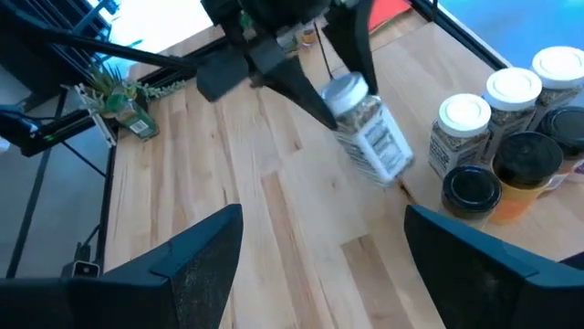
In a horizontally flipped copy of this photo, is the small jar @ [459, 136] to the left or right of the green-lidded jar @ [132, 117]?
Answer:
left
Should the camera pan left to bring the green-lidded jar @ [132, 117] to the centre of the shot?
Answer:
yes
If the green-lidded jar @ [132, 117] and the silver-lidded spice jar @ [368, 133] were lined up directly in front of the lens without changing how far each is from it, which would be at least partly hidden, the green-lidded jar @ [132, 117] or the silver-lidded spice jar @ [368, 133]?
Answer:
the green-lidded jar
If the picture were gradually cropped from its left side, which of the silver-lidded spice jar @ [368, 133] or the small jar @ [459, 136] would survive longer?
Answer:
the small jar
